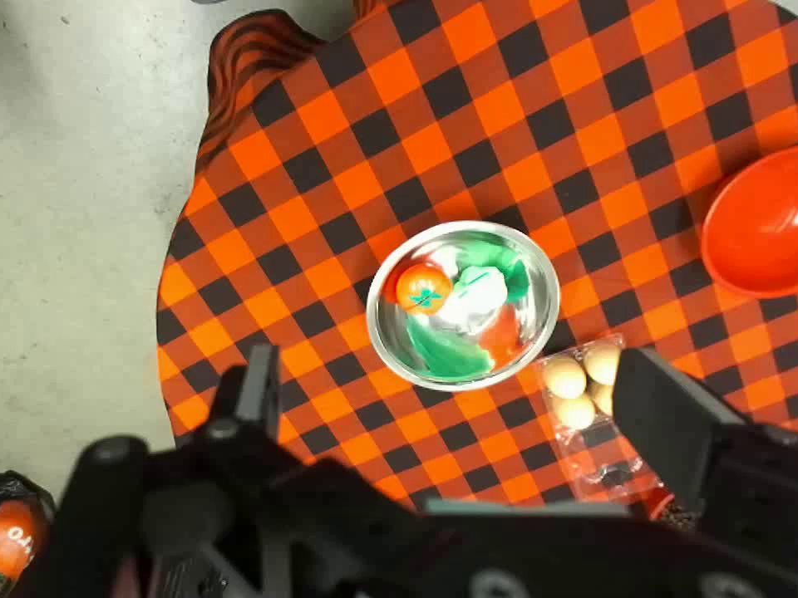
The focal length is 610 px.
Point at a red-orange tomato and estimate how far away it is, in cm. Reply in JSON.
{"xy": [423, 287], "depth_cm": 67.5}
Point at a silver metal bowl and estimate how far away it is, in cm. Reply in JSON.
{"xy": [434, 246], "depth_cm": 66.4}
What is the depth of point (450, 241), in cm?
65.6
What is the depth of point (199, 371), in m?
0.78
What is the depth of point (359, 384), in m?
0.78
